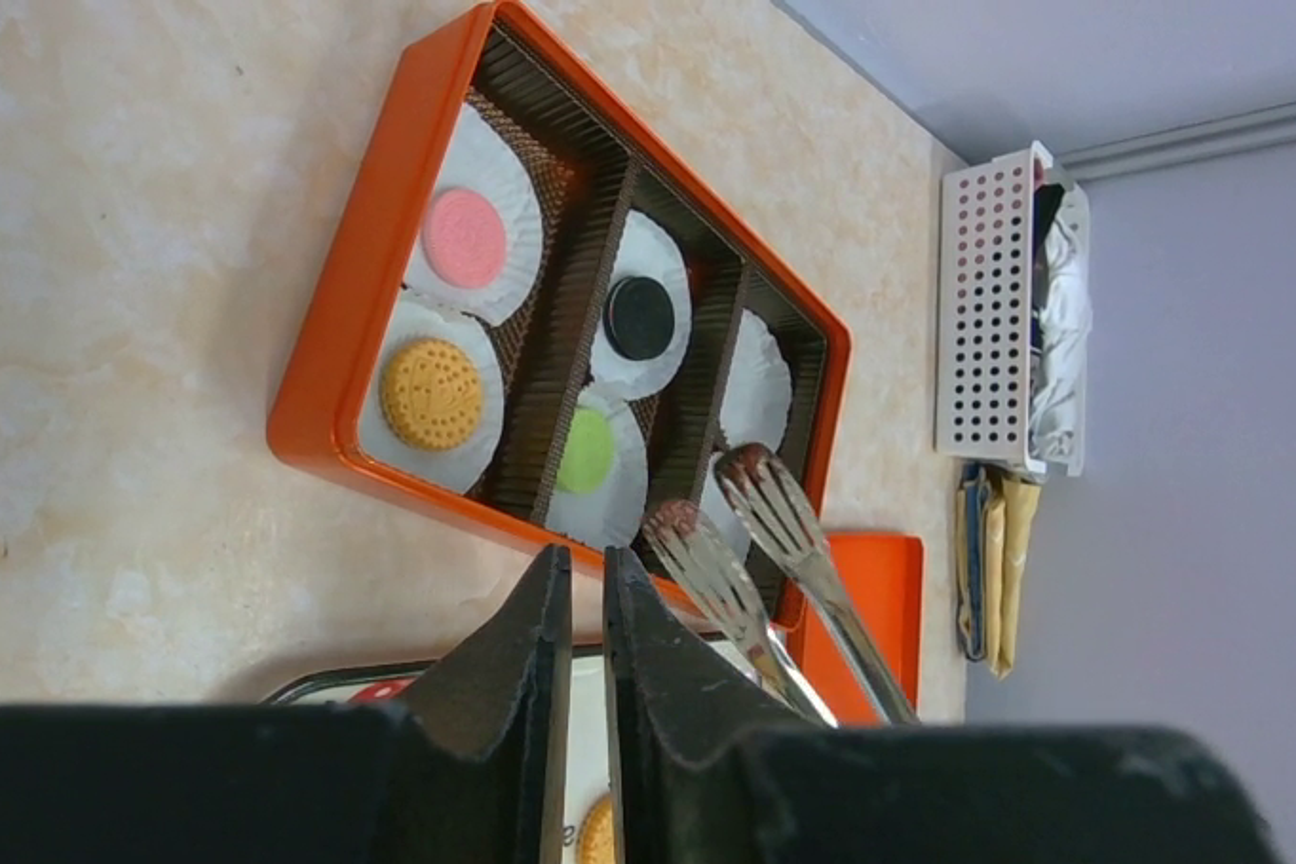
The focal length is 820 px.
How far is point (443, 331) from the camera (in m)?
0.365
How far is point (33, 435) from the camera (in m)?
0.261
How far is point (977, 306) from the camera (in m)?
0.749
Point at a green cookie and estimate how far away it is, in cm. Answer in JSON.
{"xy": [591, 445], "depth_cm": 42.5}
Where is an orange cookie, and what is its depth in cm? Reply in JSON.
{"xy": [428, 375], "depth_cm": 35.1}
